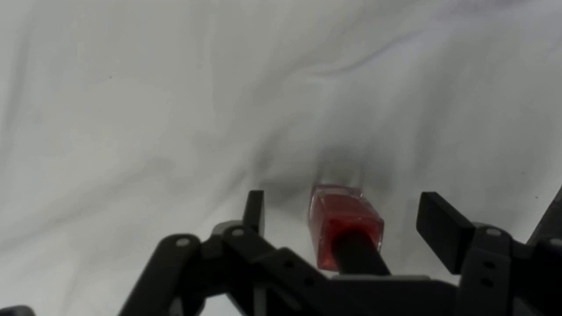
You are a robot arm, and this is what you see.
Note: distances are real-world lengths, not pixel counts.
<question>Work out how far the spot at pixel (453, 104) is from the spot at pixel (16, 105). Tell me briefly.</question>
<answer>About 22.8 cm apart.</answer>
<question>Depth reading at the spot at pixel (406, 292)? Tell me briefly.</question>
<answer>About 9.0 cm from the camera.</answer>
<question>How far does the spot at pixel (184, 124) lie from the point of view of this shot? Answer in a sentence.</question>
<answer>The camera is 17.2 cm from the spot at pixel (184, 124).</answer>
<question>Please estimate how far the spot at pixel (411, 66) lies from the spot at pixel (405, 40). Tell me briefly.</question>
<answer>Straight line: 1.3 cm.</answer>
<question>How far is the spot at pixel (406, 292) located from the spot at pixel (470, 129)? Tell me briefly.</question>
<answer>Close to 11.7 cm.</answer>
<question>Determine whether the spot at pixel (411, 66) is positioned at a distance of less than 27 cm from the camera. Reply YES or NO.</question>
<answer>YES</answer>
<question>What is the distance between the camera and the spot at pixel (405, 40)? Tell me briefly.</question>
<answer>About 16.0 cm.</answer>
<question>Tell me how far into the scene the spot at pixel (470, 129) sits, measured from the camera. Tell me briefly.</question>
<answer>Around 17.1 cm.</answer>
